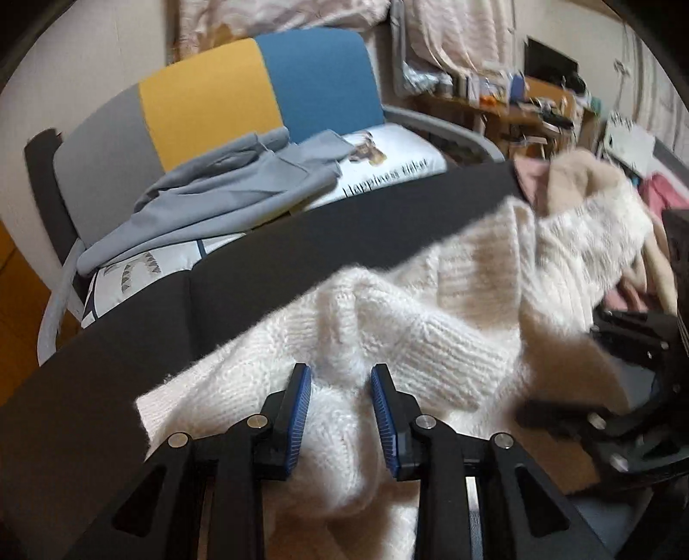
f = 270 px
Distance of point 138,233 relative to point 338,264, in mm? 547 mm
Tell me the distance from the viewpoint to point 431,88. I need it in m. 0.888 m
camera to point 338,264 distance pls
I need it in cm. 27.5 cm
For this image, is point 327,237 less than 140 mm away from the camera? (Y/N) N
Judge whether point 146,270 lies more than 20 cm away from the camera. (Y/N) Y
